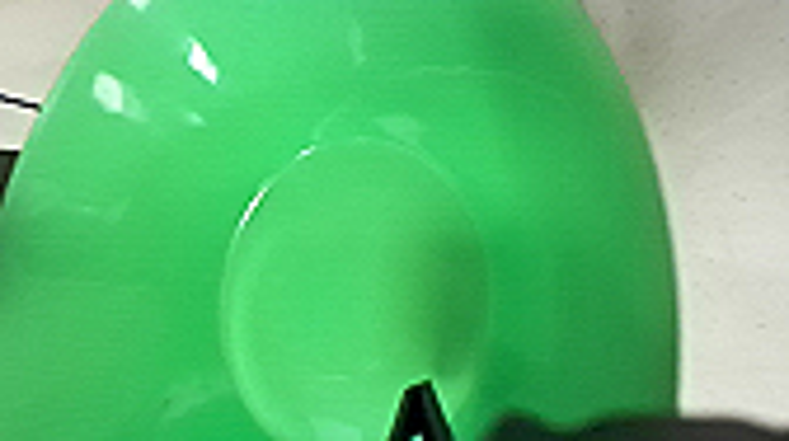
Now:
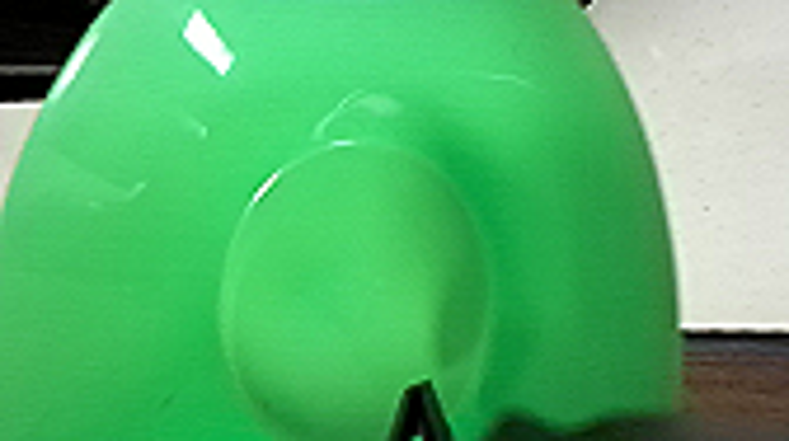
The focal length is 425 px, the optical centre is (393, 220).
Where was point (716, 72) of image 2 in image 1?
[711, 280]
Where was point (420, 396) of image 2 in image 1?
on the gripper
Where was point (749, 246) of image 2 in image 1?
out of view
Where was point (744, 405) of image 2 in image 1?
out of view
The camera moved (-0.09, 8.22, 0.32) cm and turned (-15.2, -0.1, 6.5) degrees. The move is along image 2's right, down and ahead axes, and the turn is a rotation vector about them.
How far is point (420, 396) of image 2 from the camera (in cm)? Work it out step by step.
In image 1: it moves with the camera, so can't triangulate
Depth by eye ≈ 10.8 cm
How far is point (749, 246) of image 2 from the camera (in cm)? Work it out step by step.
In image 1: out of view, so can't triangulate
Depth by eye ≈ 64.6 cm
